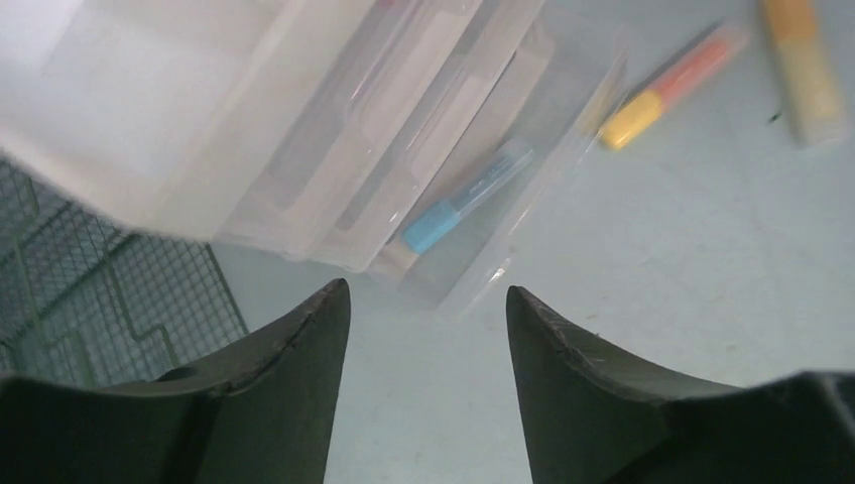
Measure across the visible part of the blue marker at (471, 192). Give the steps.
Real span: about 12.4 cm
Edges: (409, 246), (527, 144)
Apparent span = sqrt((527 - 409)^2 + (246 - 144)^2) = 156 px
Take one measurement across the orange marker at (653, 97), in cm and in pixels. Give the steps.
Real span: about 12.5 cm
Edges: (602, 139), (739, 29)
Apparent span = sqrt((739 - 602)^2 + (139 - 29)^2) = 176 px
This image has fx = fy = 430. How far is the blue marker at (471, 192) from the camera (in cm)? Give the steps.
Distance from the camera = focal length * real span / apparent span = 430 * 12.4 / 156 = 34.2 cm
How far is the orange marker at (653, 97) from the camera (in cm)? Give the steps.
Distance from the camera = focal length * real span / apparent span = 430 * 12.5 / 176 = 30.5 cm
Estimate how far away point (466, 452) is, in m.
0.332
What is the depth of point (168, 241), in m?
0.456
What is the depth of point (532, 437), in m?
0.112
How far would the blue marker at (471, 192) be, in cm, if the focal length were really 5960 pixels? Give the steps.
Distance from the camera = focal length * real span / apparent span = 5960 * 12.4 / 156 = 473.7 cm
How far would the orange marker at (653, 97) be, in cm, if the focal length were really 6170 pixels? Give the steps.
Distance from the camera = focal length * real span / apparent span = 6170 * 12.5 / 176 = 438.2 cm
